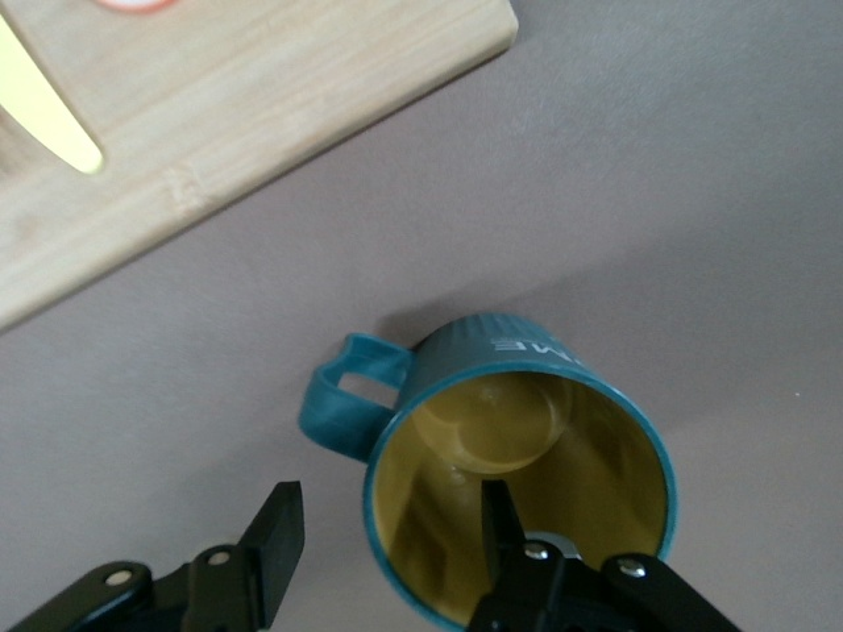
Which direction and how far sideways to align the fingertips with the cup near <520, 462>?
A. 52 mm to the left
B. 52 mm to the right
B
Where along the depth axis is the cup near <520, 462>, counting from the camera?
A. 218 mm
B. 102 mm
A
